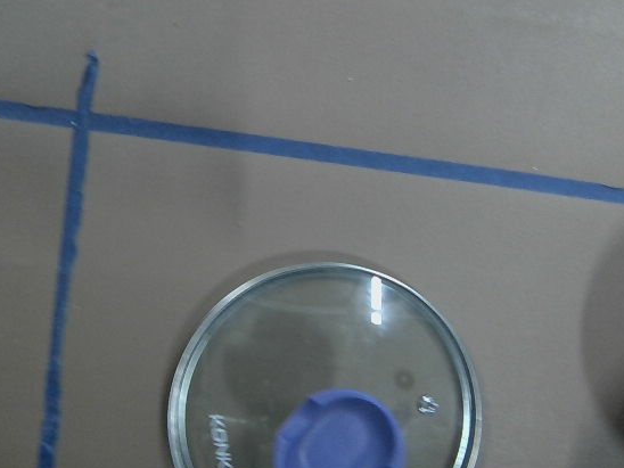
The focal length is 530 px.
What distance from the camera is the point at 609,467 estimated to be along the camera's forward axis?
31.9cm

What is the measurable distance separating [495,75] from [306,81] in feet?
0.359

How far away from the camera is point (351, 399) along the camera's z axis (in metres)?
0.251

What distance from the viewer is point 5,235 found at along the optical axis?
0.941 feet

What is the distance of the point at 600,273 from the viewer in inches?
12.44

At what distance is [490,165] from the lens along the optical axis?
30.8cm

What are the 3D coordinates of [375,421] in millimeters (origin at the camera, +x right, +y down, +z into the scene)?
(30, 90, 253)

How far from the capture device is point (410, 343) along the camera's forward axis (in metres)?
0.307

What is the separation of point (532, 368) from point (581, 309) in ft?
0.149

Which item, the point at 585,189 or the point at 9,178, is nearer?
the point at 9,178

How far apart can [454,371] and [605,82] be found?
0.191m

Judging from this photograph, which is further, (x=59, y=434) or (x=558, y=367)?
(x=558, y=367)

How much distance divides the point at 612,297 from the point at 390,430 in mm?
164

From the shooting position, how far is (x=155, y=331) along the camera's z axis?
0.295m

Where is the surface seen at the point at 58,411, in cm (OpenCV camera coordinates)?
(-14.0, 9.8, 29.1)

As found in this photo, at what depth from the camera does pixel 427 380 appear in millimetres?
309

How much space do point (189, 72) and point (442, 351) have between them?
0.214m

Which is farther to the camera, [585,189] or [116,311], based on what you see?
[585,189]

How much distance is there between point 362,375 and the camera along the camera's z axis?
1.001ft

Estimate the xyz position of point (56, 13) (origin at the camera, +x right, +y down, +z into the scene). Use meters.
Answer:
(-0.140, -0.121, 0.286)

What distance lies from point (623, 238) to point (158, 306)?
0.274 meters
